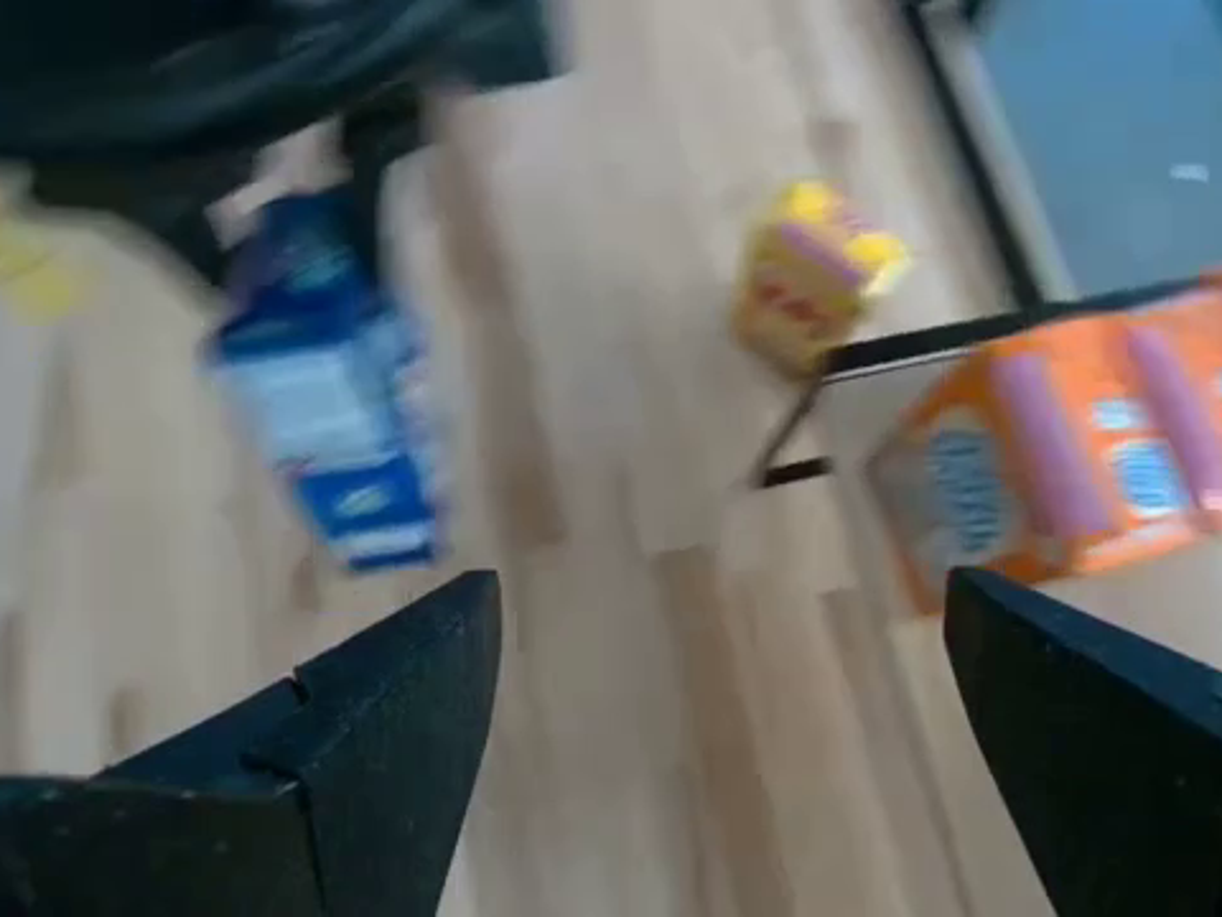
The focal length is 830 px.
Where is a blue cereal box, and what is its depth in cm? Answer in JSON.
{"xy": [319, 347], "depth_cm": 23.5}
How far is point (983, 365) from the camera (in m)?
0.247
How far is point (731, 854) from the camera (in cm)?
44.6
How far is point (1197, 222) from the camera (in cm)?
163.5
